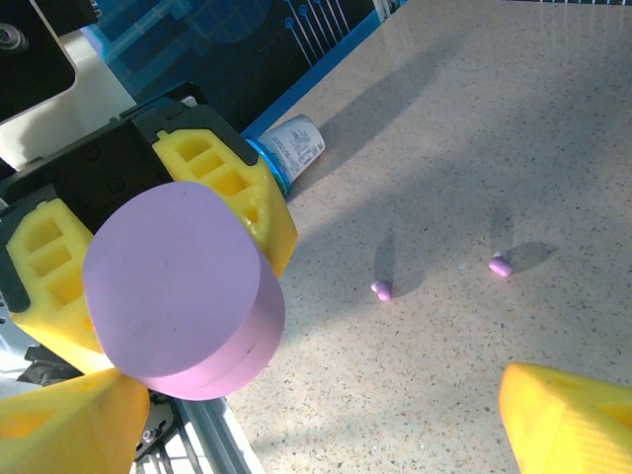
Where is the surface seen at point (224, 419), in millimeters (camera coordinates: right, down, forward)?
(-101, 194, 418)

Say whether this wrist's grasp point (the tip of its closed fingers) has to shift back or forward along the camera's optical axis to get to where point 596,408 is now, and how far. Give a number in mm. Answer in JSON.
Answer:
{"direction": "back", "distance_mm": 25}

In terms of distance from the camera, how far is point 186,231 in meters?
0.09

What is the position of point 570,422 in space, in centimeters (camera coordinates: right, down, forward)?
(4.5, 3.2, 6.8)

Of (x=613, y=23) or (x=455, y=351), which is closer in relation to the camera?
(x=455, y=351)

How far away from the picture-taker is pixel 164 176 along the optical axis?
156 mm

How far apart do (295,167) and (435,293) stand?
0.893ft

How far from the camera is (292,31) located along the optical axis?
0.72 m

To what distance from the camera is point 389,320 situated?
399 mm

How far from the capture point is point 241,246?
88 mm

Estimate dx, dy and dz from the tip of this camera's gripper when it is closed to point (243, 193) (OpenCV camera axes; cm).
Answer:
(-2.4, -4.9, 2.5)

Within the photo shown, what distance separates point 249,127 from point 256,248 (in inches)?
28.24

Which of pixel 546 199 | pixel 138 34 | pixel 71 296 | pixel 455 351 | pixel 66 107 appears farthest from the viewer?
pixel 138 34

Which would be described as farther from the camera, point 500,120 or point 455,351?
point 500,120

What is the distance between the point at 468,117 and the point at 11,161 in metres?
0.50

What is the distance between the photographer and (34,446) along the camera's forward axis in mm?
59

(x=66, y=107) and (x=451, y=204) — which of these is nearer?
(x=66, y=107)

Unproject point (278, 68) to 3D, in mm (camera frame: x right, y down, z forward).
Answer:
(-74, -332, 742)

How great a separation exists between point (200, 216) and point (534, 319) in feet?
1.11

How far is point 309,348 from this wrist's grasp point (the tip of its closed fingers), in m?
0.34

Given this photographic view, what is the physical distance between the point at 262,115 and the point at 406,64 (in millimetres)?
291

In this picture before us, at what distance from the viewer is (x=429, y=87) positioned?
0.58 meters

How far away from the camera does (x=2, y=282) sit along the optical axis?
107mm

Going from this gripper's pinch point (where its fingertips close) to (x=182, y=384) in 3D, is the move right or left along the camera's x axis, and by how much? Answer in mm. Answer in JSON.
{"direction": "left", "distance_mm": 30}

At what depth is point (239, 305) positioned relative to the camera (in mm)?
82

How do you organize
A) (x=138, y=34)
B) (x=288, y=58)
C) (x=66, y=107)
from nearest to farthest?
(x=66, y=107), (x=138, y=34), (x=288, y=58)

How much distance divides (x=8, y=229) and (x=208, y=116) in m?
0.07
